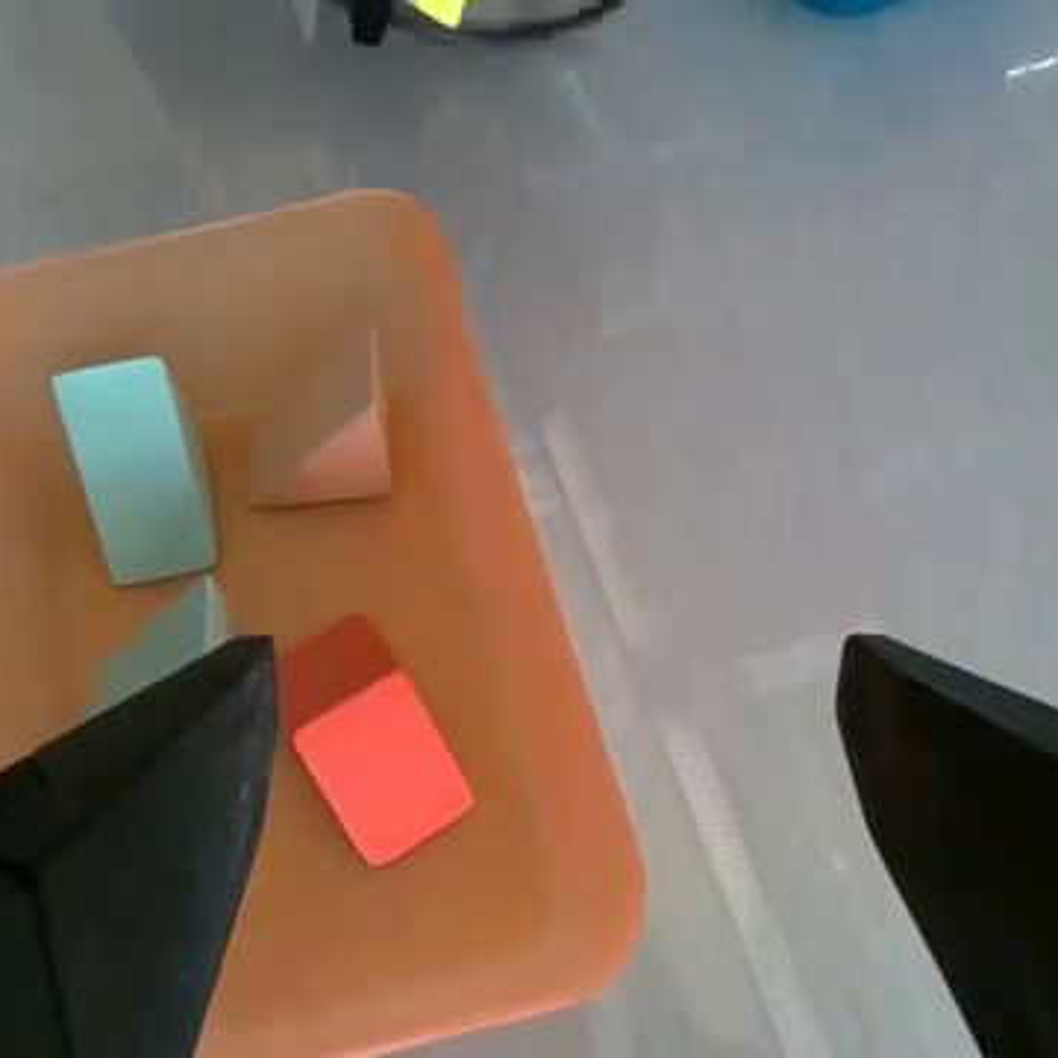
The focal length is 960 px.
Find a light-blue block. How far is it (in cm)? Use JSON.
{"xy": [139, 454], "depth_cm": 24.7}
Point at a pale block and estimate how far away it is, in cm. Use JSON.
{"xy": [321, 436], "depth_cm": 24.9}
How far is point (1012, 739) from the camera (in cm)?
7.7
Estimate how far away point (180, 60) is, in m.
0.370
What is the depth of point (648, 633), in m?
0.248
